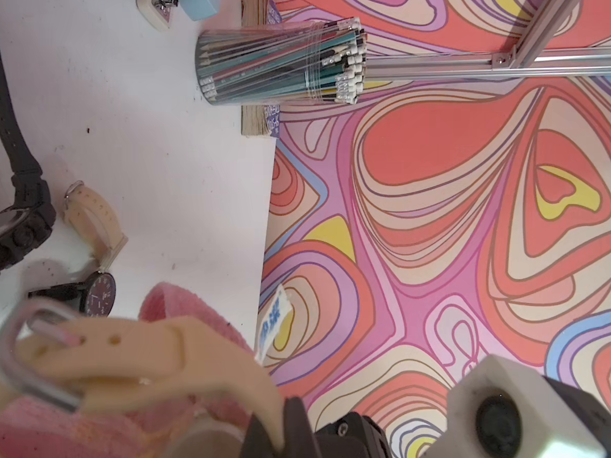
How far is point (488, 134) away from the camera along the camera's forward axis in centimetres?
69.2

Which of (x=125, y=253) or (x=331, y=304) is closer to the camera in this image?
(x=125, y=253)

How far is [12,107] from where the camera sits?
7.19 inches

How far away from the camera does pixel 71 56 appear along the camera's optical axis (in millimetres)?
236

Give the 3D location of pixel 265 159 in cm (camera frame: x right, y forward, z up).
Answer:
(-8.0, 65.7, 12.5)

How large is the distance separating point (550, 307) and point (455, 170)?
0.271 m

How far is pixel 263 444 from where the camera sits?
0.249ft

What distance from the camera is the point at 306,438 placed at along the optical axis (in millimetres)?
78

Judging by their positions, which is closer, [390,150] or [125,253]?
[125,253]

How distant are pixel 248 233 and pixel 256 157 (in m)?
0.129

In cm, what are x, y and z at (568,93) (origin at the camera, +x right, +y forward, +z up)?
(47.3, 67.5, 23.2)

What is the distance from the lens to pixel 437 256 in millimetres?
685

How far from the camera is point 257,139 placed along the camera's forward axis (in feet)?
2.002

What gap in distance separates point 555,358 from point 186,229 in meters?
0.636

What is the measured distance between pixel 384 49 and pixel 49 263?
2.217 feet

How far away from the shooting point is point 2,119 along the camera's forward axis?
178mm

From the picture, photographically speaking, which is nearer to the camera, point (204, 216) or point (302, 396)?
point (204, 216)

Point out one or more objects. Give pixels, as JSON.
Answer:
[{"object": "beige watch", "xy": [119, 358]}]
